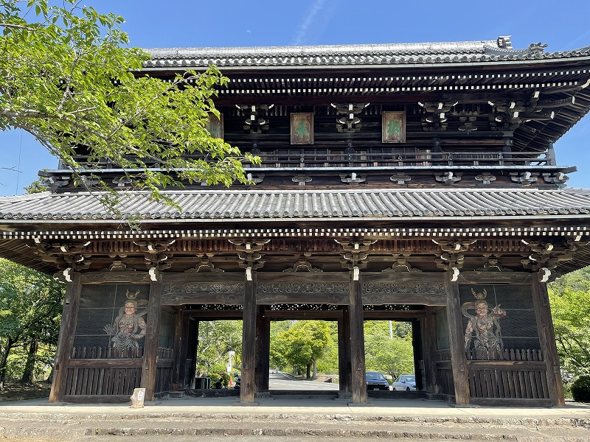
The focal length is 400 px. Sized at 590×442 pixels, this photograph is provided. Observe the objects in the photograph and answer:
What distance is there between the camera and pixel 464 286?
408 inches

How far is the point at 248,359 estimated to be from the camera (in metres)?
9.80

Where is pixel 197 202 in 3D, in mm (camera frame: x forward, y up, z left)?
(10586, 496, 2577)

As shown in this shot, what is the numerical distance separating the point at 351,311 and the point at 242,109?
22.1 feet

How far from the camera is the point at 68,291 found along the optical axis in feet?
34.6

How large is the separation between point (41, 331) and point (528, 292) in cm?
1675

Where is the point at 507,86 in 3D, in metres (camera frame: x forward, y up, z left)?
(11.29, 3.79, -5.98)

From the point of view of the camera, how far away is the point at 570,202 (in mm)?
9594

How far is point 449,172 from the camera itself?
1152cm

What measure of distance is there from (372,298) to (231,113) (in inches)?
276

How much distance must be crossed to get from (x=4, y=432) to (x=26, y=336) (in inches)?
362

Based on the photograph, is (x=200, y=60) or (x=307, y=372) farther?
(x=307, y=372)

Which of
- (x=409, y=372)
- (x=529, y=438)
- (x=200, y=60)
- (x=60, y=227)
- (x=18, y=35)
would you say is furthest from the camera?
(x=409, y=372)

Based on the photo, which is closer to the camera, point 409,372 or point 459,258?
point 459,258

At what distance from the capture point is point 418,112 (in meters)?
12.2

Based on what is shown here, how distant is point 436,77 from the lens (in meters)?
11.2

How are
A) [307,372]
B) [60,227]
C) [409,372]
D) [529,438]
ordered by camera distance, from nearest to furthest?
1. [529,438]
2. [60,227]
3. [409,372]
4. [307,372]

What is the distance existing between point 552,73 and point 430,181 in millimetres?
4185

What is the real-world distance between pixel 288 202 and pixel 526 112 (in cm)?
770

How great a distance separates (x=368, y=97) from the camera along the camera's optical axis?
11.9 metres

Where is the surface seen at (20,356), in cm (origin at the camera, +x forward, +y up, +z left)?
(1644, -557, 1125)

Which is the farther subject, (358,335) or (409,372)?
(409,372)

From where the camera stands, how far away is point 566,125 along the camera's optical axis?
42.0ft
